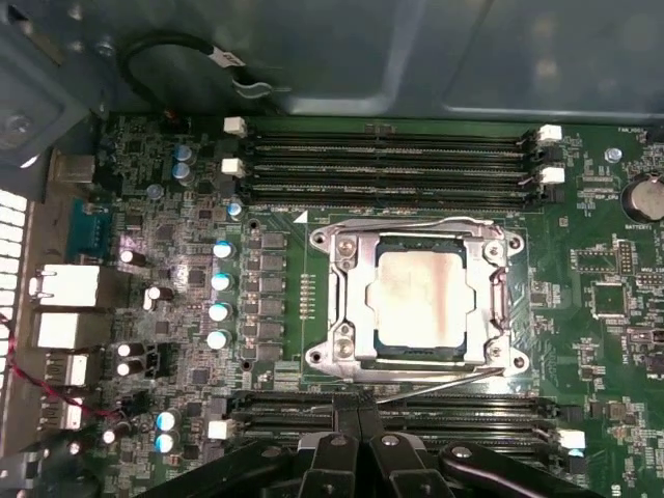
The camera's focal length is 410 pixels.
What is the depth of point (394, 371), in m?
0.188
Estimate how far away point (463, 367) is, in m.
0.187
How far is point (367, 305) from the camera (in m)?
0.188
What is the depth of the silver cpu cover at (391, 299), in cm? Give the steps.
Physical size: about 8.2 cm
Edge pixels: (329, 301), (507, 298)
Apparent size = sqrt((507 - 329)^2 + (301 - 298)^2) = 178 px
Distance = focal length * physical size / apparent size = 410 * 8.2 / 178 = 18.9 cm
